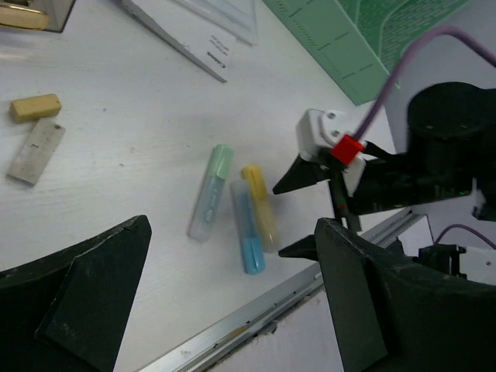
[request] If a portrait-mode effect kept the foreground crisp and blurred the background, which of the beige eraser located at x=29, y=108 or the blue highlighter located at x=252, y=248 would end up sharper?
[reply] the beige eraser
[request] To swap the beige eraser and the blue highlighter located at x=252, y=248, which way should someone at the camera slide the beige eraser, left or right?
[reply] right
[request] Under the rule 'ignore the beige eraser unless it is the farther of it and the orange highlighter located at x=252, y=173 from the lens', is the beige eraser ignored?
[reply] yes
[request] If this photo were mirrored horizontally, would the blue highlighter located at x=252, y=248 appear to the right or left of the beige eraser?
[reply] left
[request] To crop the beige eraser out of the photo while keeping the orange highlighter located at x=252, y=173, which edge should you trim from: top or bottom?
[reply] top
